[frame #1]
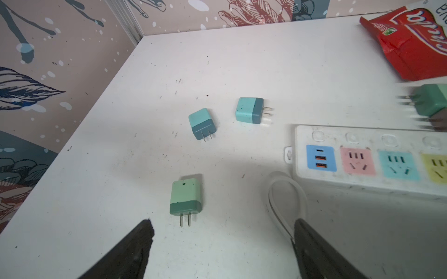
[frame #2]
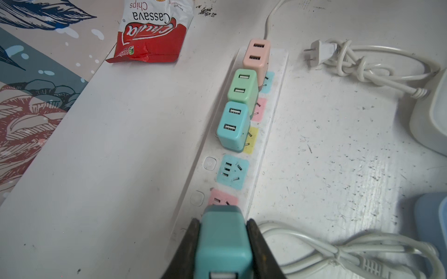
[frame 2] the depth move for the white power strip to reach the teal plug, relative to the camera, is closer
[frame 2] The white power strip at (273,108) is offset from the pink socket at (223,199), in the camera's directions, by 6.6 centimeters right, 10.3 centimeters up and 2.4 centimeters forward.
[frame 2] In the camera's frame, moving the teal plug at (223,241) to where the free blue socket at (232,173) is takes 1.2 centimeters right, 0.2 centimeters up and 12.2 centimeters forward.
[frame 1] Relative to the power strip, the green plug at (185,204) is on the left in the image.
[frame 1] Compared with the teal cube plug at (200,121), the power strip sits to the right in the photo.
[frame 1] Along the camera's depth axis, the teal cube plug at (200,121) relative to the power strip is farther.
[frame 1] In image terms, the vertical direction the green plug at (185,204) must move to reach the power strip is up.
